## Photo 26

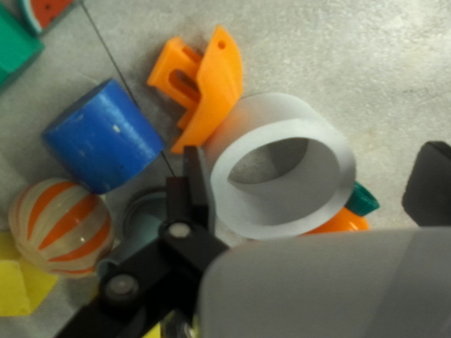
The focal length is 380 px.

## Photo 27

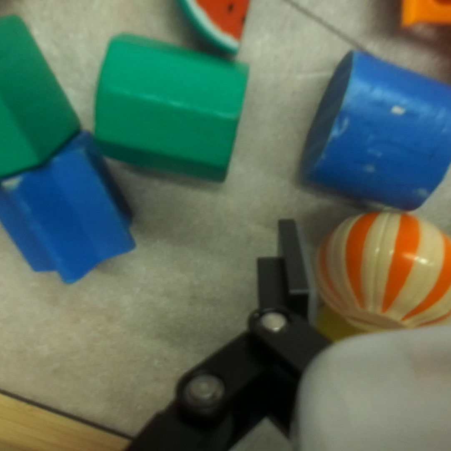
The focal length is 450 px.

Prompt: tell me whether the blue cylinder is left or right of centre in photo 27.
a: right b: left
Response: a

